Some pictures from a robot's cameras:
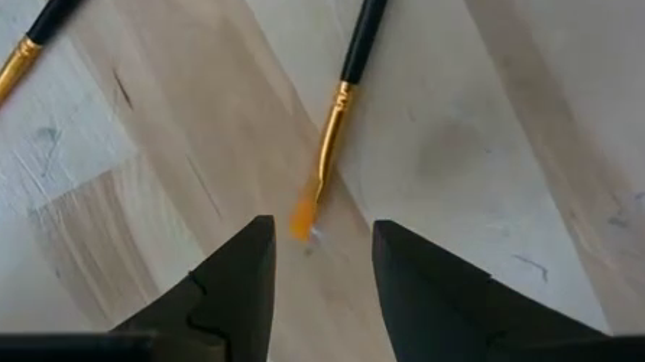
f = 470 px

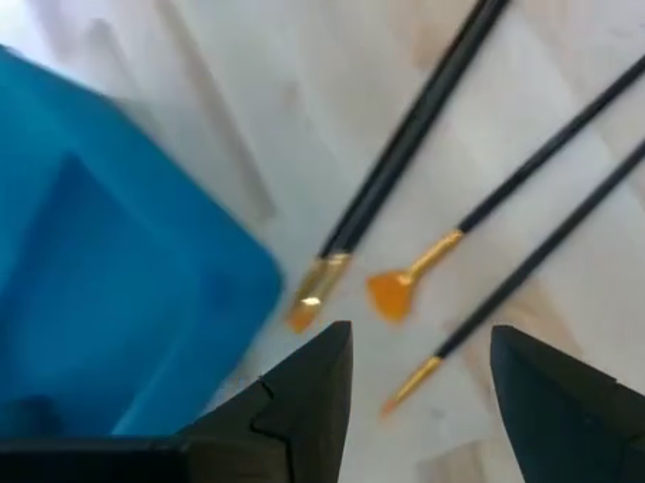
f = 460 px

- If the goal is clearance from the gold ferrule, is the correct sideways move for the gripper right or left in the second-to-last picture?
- Right
